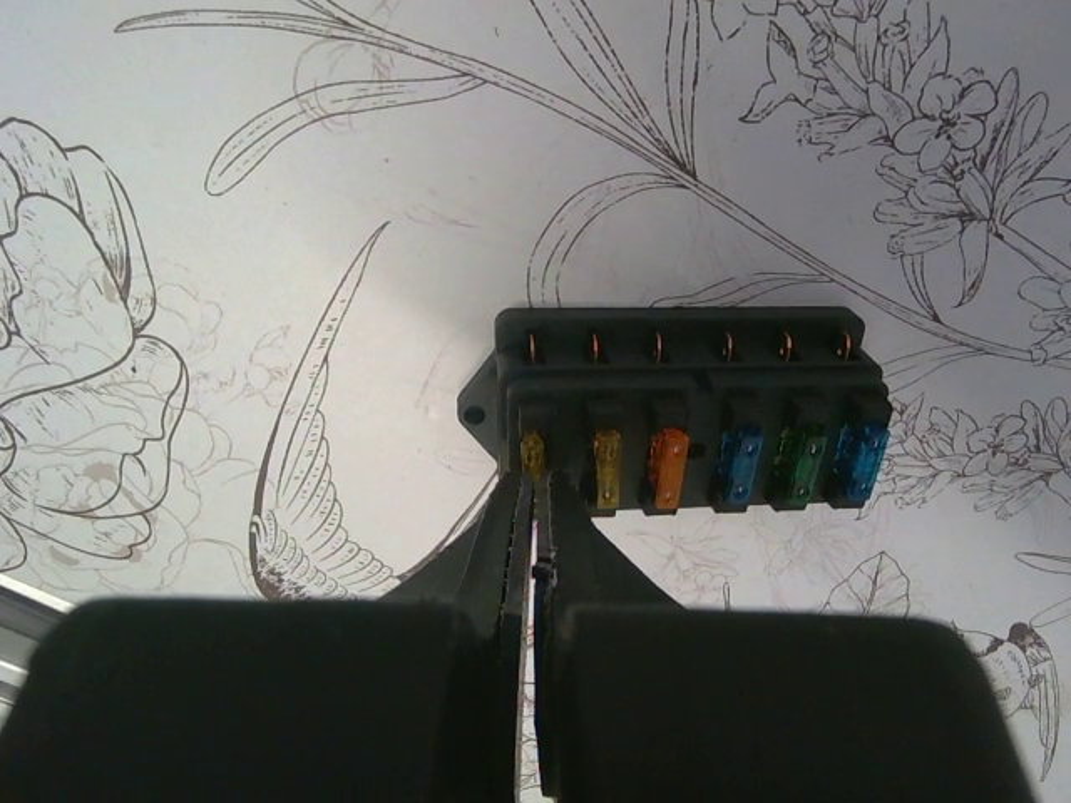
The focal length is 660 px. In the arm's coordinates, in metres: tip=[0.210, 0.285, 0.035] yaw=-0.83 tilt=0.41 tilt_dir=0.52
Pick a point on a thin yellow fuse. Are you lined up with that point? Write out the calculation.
Thin yellow fuse: pixel (608, 439)
Spot straight below the gripper: (512, 449)
Offset right in the picture ~ 0.021 m
Offset up in the picture ~ 0.011 m
Picture right, in the arm's axes = (cos(yaw), sin(yaw)) = (cos(-0.83), sin(-0.83)) = (0.675, -0.738)
Picture up, in the arm's axes = (-sin(yaw), cos(yaw)) = (0.738, 0.675)
Move = offset right * picture right + offset up * picture up = 0.021 * (0.675, -0.738) + 0.011 * (0.738, 0.675) = (0.022, -0.008) m
Goal = tip + move = (0.210, 0.285) + (0.022, -0.008) = (0.232, 0.277) m
Distance to move = sqrt(0.022**2 + (-0.008)**2) = 0.023 m
Lined up (within 0.02 m)? 0.023 >= 0.02, so no
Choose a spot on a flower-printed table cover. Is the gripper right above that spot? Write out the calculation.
Flower-printed table cover: pixel (276, 209)
Spot straight below the gripper: (512, 449)
Offset right in the picture ~ -0.051 m
Offset up in the picture ~ 0.055 m
Picture right, in the arm's axes = (cos(yaw), sin(yaw)) = (cos(-0.83), sin(-0.83)) = (0.675, -0.738)
Picture up, in the arm's axes = (-sin(yaw), cos(yaw)) = (0.738, 0.675)
Move = offset right * picture right + offset up * picture up = -0.051 * (0.675, -0.738) + 0.055 * (0.738, 0.675) = (0.006, 0.075) m
Goal = tip + move = (0.210, 0.285) + (0.006, 0.075) = (0.216, 0.360) m
Distance to move = sqrt(0.006**2 + 0.075**2) = 0.075 m
Lined up (within 0.02 m)? 0.075 >= 0.02, so no
